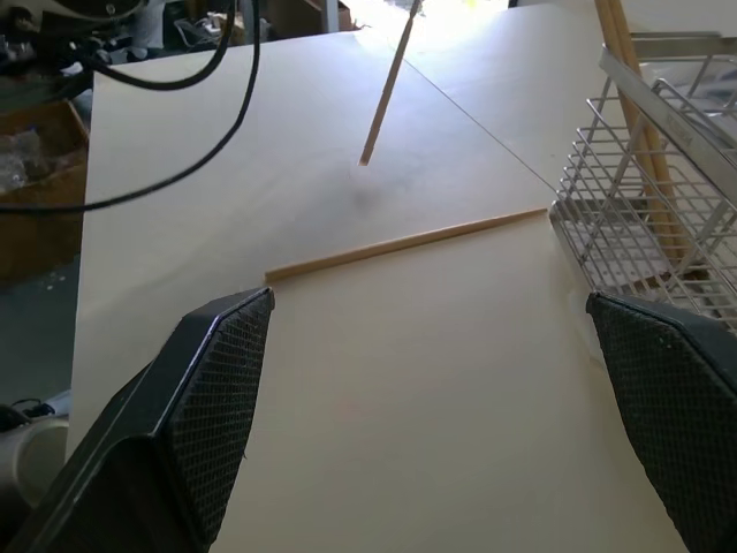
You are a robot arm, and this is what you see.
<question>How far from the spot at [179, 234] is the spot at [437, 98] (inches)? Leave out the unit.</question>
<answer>13.4</answer>
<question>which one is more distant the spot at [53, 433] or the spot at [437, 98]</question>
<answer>spot at [437, 98]</answer>
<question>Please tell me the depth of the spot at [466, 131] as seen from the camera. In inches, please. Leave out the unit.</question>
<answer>19.0</answer>
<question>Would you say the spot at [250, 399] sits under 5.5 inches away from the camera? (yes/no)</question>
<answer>Yes</answer>
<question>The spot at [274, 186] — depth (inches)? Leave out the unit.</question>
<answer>16.3</answer>
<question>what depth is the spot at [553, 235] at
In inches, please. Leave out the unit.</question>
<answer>14.2</answer>
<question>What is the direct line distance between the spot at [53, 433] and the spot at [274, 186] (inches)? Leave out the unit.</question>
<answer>10.6</answer>
